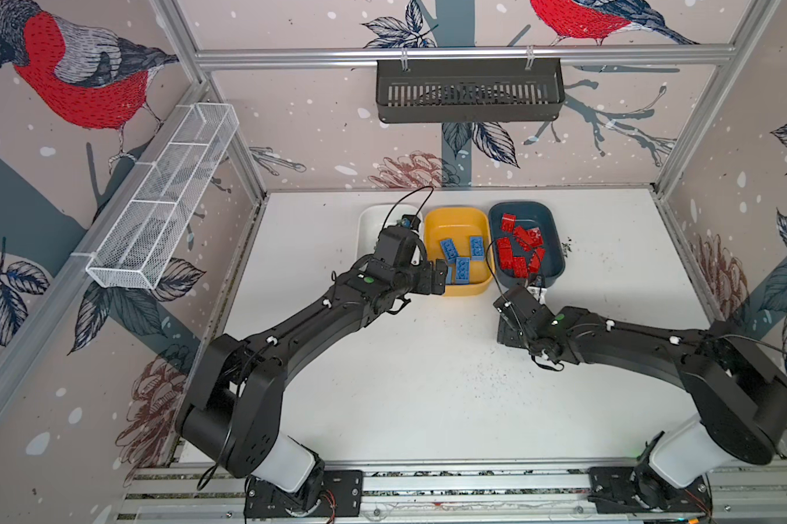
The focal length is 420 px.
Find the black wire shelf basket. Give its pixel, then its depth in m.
(437, 91), 1.081 m
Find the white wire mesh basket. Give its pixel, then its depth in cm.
(134, 253), 70.7 cm
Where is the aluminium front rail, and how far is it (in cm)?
(766, 489), 75.8 cm
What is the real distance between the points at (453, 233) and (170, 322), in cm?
66.4
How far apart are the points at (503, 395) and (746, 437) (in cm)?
48.0
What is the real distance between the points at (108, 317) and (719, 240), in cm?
127.9
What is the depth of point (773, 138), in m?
0.834
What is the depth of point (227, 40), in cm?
93.0
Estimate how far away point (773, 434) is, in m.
0.444
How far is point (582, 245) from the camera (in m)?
1.106
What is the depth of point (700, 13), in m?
0.897
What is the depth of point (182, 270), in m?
0.928
